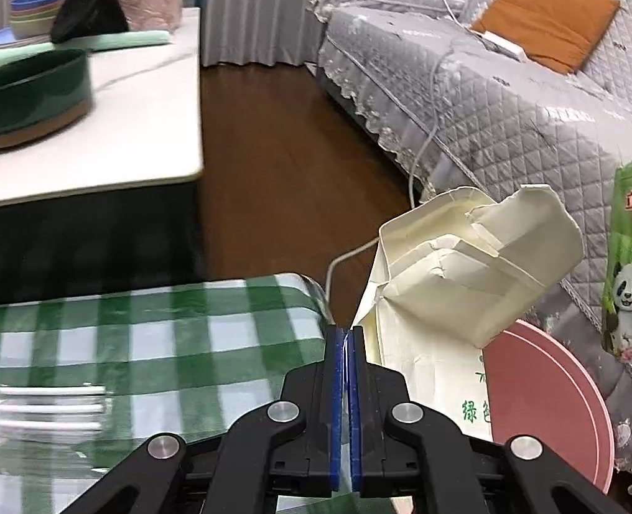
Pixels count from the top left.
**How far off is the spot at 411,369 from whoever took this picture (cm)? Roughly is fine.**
Around 15 cm

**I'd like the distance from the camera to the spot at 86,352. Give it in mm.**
Around 234 mm

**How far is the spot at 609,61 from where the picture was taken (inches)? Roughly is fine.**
Around 33 in

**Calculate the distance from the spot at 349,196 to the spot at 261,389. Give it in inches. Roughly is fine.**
Around 33 in

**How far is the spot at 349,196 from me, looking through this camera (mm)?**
Around 1016 mm

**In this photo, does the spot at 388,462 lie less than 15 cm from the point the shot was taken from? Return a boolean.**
True

